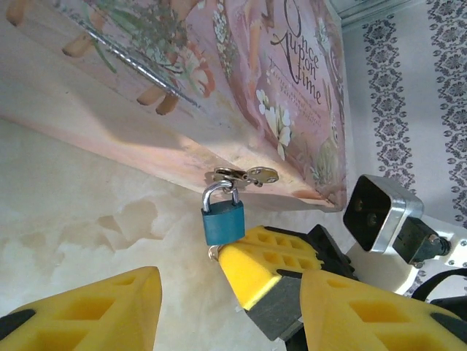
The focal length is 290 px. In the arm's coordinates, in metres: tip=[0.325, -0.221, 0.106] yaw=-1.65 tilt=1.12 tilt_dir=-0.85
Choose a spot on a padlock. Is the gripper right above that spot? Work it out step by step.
Padlock: pixel (224, 216)
Where the gripper would land: (83, 269)
Gap right in the picture ≈ 0.050 m
Gap up in the picture ≈ 0.029 m
Picture right, in the arm's axes = (cos(yaw), sin(yaw)) = (cos(-1.65), sin(-1.65)) = (-0.079, -0.997)
Picture up, in the arm's axes = (-sin(yaw), cos(yaw)) = (0.997, -0.079)
Move = gap right × picture right + gap up × picture up = 0.050 × (-0.079, -0.997) + 0.029 × (0.997, -0.079) = (0.025, -0.052) m
Target = tip + move = (0.325, -0.221) + (0.025, -0.052) = (0.350, -0.273) m
Length of the move = √(0.025² + (-0.052)²) = 0.058 m
Lined up (within 0.02 m)? 0.058 ≥ 0.02, so no
